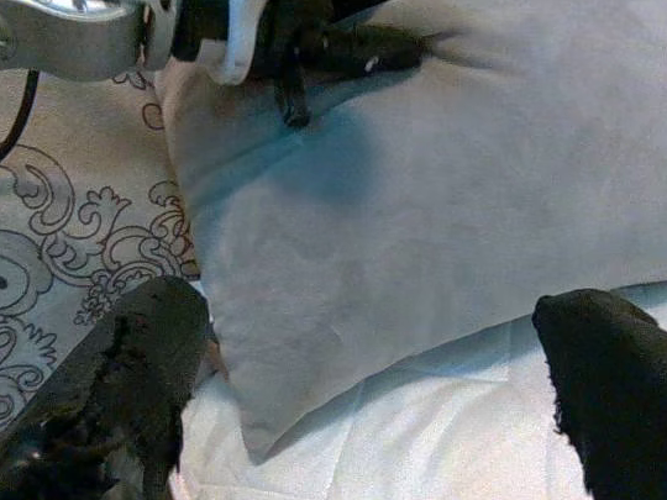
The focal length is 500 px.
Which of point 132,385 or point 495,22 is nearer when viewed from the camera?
point 132,385

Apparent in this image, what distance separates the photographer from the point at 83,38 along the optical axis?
7.87 inches

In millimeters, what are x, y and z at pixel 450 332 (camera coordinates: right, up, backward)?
(64, -46, -273)

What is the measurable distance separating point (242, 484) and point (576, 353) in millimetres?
266

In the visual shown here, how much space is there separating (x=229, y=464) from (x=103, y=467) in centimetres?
28.0

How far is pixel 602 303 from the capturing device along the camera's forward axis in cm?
8.5

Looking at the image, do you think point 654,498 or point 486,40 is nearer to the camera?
point 654,498

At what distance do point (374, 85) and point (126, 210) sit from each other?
0.558 feet

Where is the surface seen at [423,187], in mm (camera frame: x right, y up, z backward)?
(45, 31, -250)

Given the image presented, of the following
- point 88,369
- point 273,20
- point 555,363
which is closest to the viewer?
point 88,369

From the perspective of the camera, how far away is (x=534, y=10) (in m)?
0.281

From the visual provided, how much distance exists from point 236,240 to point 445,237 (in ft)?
0.362

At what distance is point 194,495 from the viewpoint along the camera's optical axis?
0.306 meters

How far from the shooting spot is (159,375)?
7.2 cm

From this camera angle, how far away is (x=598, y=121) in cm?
27.2

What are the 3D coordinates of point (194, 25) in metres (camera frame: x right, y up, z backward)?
(-0.059, 0.096, -0.214)

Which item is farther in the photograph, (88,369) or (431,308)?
(431,308)

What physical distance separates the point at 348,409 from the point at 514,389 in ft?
0.330

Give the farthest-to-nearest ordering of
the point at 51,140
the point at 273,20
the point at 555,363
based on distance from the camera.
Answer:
the point at 51,140
the point at 273,20
the point at 555,363

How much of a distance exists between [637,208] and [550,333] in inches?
9.06

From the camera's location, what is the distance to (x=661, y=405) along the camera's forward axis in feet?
0.213

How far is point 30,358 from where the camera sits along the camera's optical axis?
303mm

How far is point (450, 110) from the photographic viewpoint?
0.257 metres
